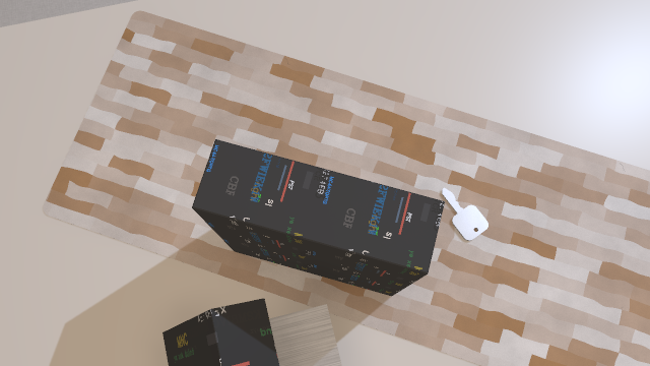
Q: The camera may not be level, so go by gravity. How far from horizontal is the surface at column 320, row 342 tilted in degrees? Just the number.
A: 0
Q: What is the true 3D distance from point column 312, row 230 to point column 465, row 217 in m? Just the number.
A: 0.237
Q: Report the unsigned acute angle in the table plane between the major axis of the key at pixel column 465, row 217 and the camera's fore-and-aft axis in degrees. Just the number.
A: 37
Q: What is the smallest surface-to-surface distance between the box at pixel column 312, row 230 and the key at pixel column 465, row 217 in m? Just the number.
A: 0.051
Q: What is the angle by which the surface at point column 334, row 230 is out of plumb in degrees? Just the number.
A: 90
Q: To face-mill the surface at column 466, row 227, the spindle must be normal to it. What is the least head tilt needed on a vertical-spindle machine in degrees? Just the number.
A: 0
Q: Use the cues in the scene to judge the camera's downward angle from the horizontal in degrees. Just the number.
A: 75
